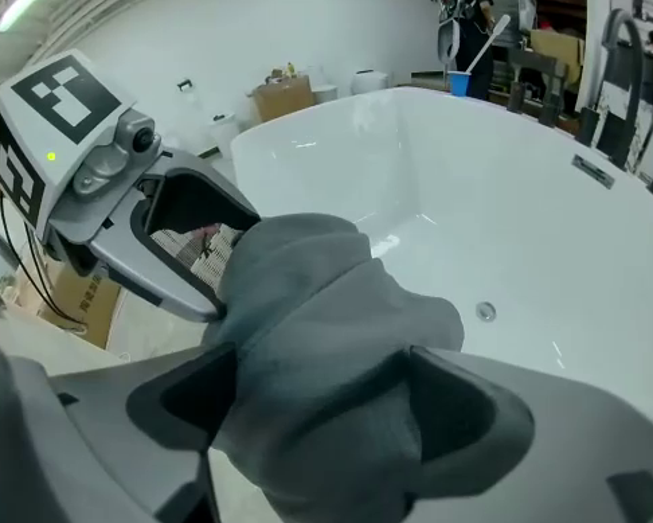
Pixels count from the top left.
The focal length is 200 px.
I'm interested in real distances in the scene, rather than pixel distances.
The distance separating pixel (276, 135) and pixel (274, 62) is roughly 102.4 inches.
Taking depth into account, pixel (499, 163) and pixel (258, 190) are 28.8 inches apart.
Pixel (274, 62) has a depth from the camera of 75.4 inches.
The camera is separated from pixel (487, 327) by 21.0 inches.
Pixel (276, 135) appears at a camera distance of 22.7 inches.
